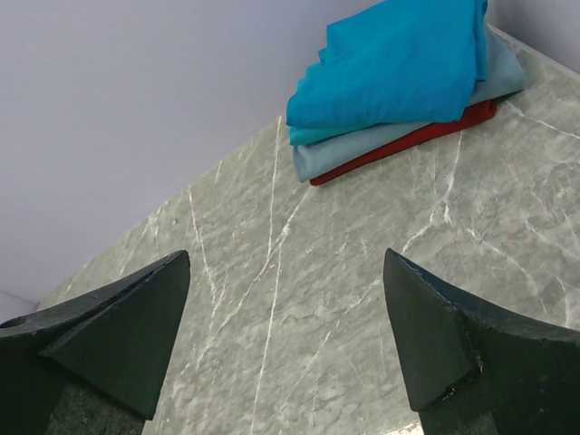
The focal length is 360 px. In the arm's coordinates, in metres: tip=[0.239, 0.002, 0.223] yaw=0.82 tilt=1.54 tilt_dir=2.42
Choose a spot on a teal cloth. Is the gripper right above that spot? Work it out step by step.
Teal cloth: at (411, 54)
Spot straight below the gripper: (446, 372)
Offset right in the picture ≈ 0.063 m, after correcting for the viewing angle (in raw pixels, the point is left of the landing spot)
Offset up in the picture ≈ 0.294 m
Picture right, in the arm's axes = (cos(yaw), sin(yaw)) = (cos(0.82), sin(0.82)) = (0.682, 0.731)
Picture up, in the arm's axes = (-sin(yaw), cos(yaw)) = (-0.731, 0.682)
Move = offset right × picture right + offset up × picture up = 0.063 × (0.682, 0.731) + 0.294 × (-0.731, 0.682) = (-0.172, 0.247) m
New position = tip + move = (0.239, 0.002) + (-0.172, 0.247) = (0.067, 0.249) m
Distance to move = √((-0.172)² + 0.247²) = 0.301 m
Lined up (within 0.02 m)? 0.301 ≥ 0.02, so no
